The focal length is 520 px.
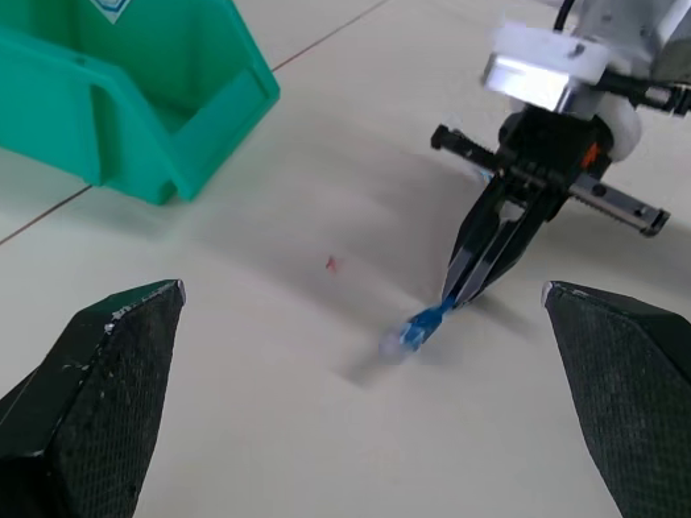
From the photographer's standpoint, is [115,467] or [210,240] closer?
[115,467]

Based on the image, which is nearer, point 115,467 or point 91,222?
point 115,467

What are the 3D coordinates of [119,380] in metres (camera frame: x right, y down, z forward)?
(-0.031, 0.017, 0.070)

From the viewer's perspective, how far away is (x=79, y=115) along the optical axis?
0.768 feet

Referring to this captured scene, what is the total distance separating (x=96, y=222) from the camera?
261 millimetres

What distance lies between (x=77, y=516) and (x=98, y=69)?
20.7cm

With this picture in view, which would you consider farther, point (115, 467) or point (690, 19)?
point (690, 19)

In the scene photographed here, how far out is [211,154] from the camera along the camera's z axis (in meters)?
0.272

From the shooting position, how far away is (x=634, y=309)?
8.2 centimetres

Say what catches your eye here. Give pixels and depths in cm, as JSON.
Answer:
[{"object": "bin", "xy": [91, 90], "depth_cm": 22.1}]

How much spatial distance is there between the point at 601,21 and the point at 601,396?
246 millimetres

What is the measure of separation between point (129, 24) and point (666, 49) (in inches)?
11.54

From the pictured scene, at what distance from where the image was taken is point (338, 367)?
23.3cm

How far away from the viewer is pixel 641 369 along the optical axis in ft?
0.246

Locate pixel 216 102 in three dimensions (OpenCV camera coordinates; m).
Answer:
(-0.070, -0.086, 0.282)

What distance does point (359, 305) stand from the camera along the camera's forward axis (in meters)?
0.259

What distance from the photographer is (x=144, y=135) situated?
0.228 meters

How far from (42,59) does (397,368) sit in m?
0.208
